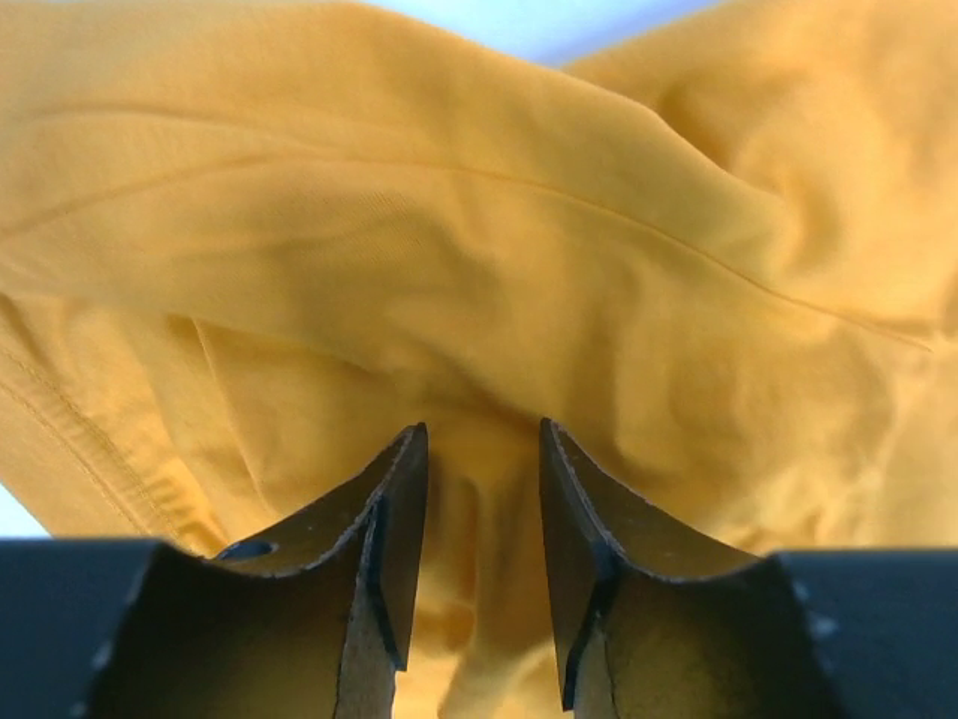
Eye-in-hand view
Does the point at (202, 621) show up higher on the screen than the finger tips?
Nope.
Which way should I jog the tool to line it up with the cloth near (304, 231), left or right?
Left, I think.
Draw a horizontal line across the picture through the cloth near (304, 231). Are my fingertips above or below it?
In the picture, the fingertips are below the cloth near (304, 231).
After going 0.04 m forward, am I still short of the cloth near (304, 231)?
Nope.
